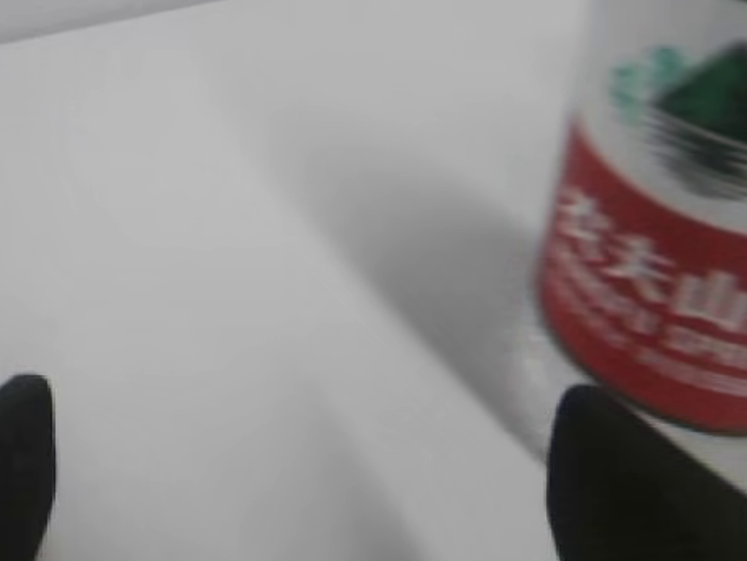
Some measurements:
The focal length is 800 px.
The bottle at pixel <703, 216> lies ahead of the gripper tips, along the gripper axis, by 2 centimetres.
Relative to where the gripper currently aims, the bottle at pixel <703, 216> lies 6 centimetres to the right and 2 centimetres up.
